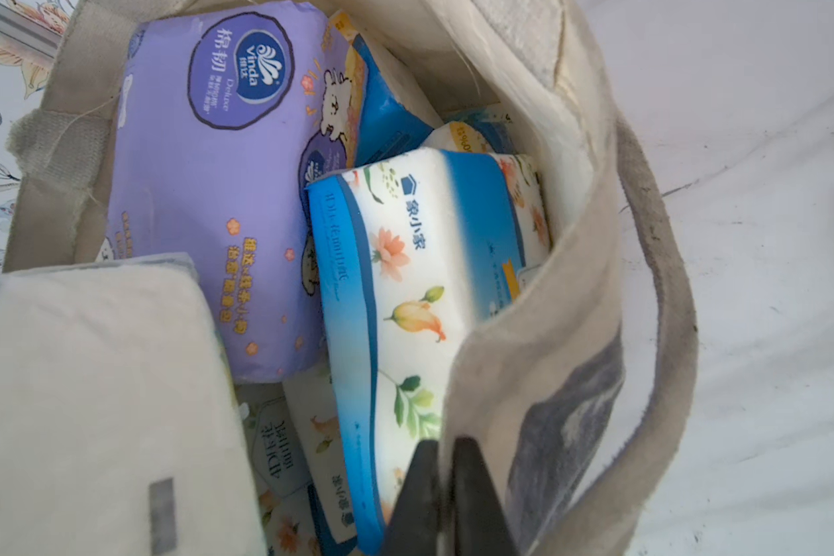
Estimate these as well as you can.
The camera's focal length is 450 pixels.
Which edge of the image, right or left, is the lilac pack at column 220, row 191 closer to than the gripper is?

Left.

Which way, left or right, should a helper shove the lilac pack at column 220, row 191, as seen by the camera, so the gap between it and the gripper shrinks?

Right.

